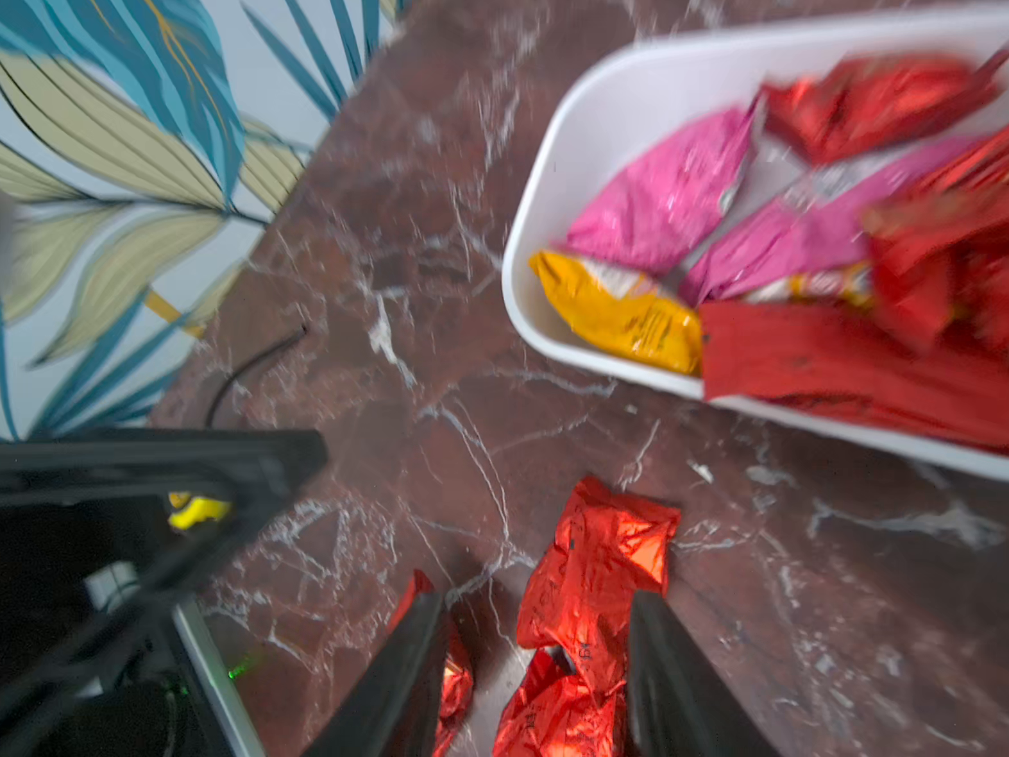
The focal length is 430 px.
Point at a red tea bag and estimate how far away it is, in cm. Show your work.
Pixel: (885, 101)
Endpoints: (882, 54), (905, 141)
Apparent size = sqrt((905 - 882)**2 + (141 - 54)**2) = 90 px
Physical size ~ 3.5 cm
Distance from the camera = focal length * physical size / apparent size = 430 * 3.5 / 90 = 16.7 cm
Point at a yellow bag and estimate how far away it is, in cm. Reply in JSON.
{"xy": [616, 306], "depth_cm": 21.4}
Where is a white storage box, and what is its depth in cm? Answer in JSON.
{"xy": [688, 76], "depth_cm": 22.5}
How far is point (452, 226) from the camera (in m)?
0.343
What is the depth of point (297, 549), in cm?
31.9
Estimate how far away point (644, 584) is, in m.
0.198
